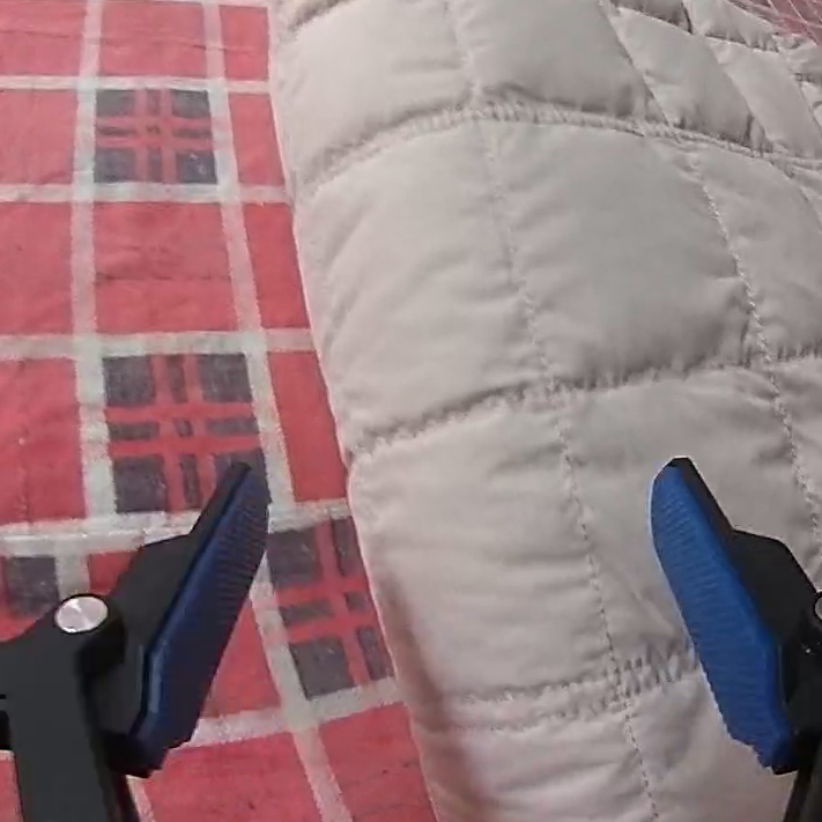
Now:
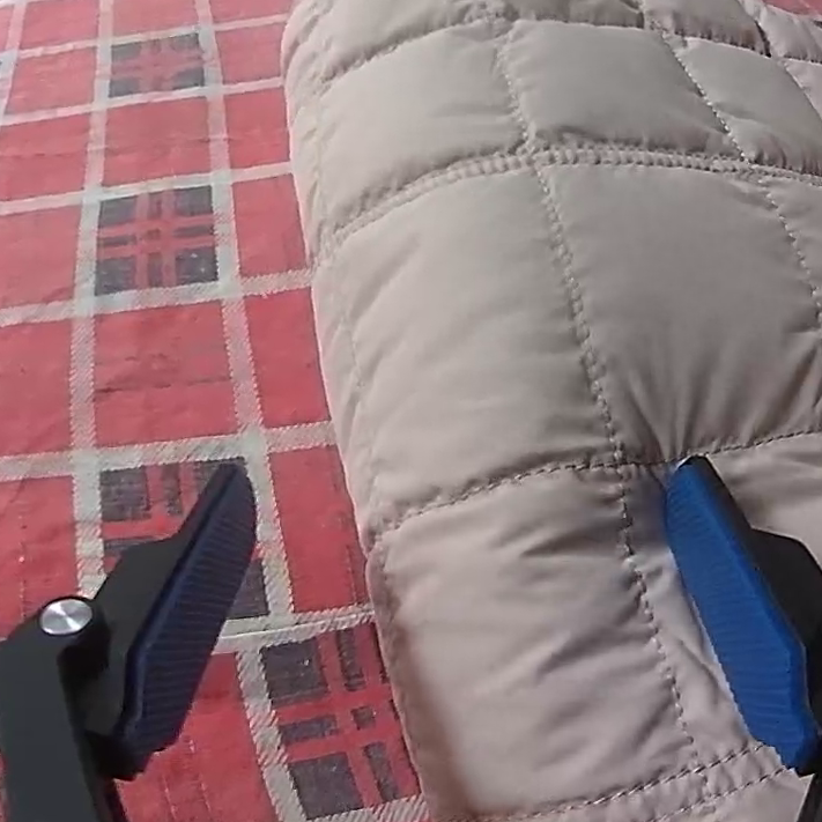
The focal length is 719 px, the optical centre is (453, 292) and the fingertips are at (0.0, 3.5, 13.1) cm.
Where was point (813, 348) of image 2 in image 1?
[733, 292]
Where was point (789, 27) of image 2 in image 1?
[711, 7]
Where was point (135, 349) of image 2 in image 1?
[136, 240]
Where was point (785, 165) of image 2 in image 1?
[705, 132]
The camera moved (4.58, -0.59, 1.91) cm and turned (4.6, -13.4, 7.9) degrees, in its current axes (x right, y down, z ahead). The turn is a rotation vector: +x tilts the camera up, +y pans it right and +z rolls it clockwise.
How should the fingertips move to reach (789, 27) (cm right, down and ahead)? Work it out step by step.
Same point in image 1: (711, 7)
Lens distortion: too large to triangulate
Depth ≈ 23.9 cm
Right of the camera ≈ 12.8 cm
Down from the camera ≈ -10.1 cm
Offset = (right, down, depth) - fingertips = (12.8, -10.1, 23.9) - (0.0, 3.5, 13.1) = (12.8, -13.6, 10.8) cm
Would the fingertips close on that exact spot? no
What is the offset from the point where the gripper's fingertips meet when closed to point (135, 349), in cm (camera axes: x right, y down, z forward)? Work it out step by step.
Same point in image 1: (136, 240)
Lens distortion: large, but it mostly cancels out here
With the camera's turn undone = (136, 240) rotated by (-4.6, 13.4, -7.9) degrees = (321, 329)
Shift in x = 321 - 135 = 186 px
Pixels from centre = 321 - 453 = -132 px
Depth = (focal length * move right - pixels from centre * move ahead) / shift = (719 * 4.58 - (-132) * 1.91) / 186 = (3293.02 - (-252.12)) / 186 = 3545.14 / 186 = 19.1 cm
Right of the camera ≈ -9.0 cm
Down from the camera ≈ 1.6 cm
Offset = (right, down, depth) - fingertips = (-9.0, 1.6, 19.1) - (0.0, 3.5, 13.1) = (-9.0, -1.9, 6.0) cm
Would the fingertips close on that exact spot? no
